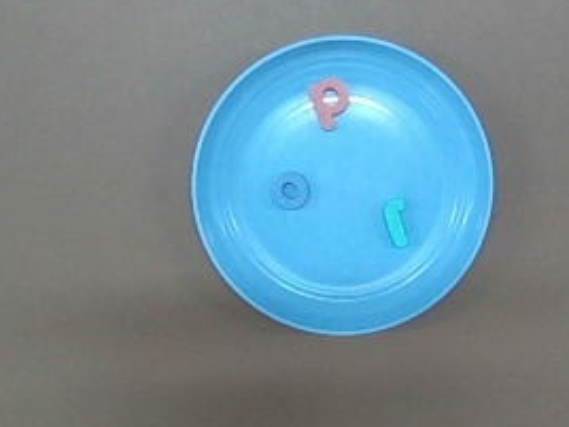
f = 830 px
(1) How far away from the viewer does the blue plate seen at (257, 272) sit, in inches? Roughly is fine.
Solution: 22 inches
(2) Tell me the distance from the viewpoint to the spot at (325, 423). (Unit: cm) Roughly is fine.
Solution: 58 centimeters
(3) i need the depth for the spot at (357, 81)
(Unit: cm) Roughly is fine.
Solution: 55 centimeters
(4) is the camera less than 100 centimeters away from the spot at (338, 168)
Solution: Yes
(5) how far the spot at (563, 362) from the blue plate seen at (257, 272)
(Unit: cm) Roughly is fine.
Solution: 22 centimeters
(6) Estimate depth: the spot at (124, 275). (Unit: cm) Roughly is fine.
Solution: 57 centimeters
